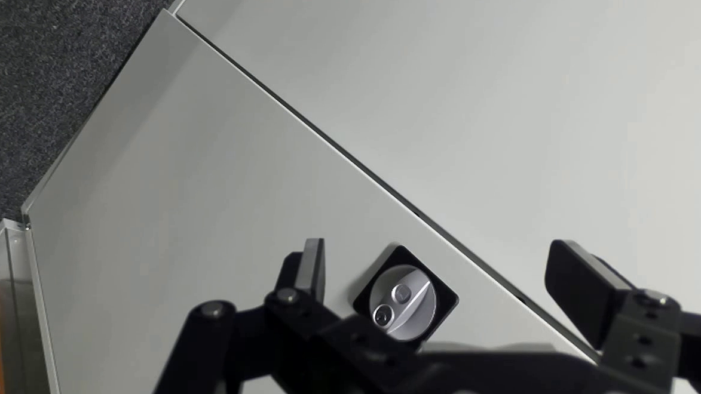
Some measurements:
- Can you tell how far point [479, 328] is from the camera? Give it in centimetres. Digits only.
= 36.2
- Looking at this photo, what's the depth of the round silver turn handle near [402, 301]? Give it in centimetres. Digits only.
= 39.5
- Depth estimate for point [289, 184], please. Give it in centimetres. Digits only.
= 55.5
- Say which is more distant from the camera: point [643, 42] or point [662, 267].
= point [643, 42]
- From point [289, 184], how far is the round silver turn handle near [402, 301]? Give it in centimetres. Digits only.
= 23.9
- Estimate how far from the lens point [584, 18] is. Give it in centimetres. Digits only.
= 44.0
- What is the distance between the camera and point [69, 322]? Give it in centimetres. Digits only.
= 77.0
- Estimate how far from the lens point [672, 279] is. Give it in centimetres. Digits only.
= 32.1
